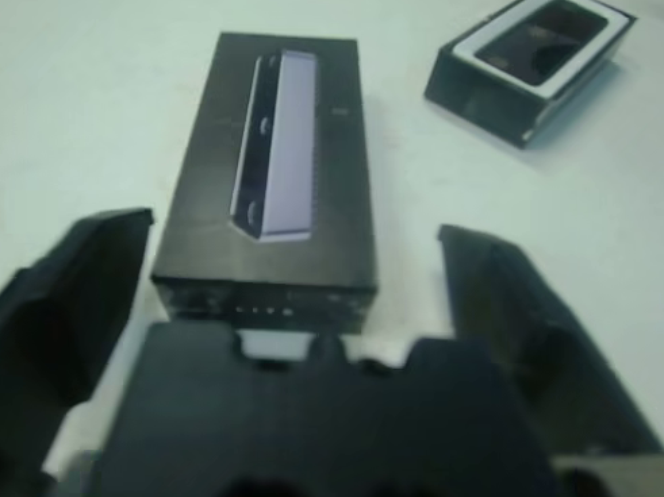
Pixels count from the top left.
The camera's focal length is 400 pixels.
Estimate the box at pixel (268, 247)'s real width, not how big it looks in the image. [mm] Something like 51 mm.
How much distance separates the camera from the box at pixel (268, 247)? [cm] Roughly 9.6 cm.
